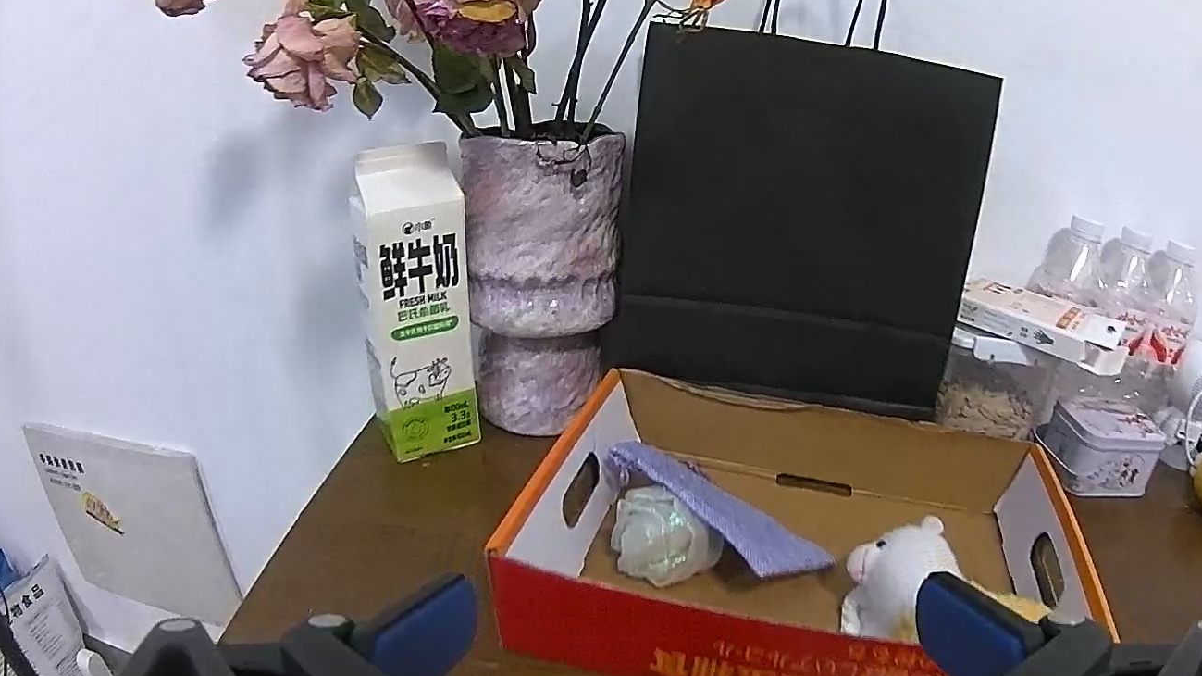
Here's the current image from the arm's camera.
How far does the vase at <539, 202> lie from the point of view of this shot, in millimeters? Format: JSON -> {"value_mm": 449}
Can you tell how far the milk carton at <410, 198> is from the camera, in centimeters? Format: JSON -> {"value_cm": 42.4}
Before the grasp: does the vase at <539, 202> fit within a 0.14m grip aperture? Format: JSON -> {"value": true}
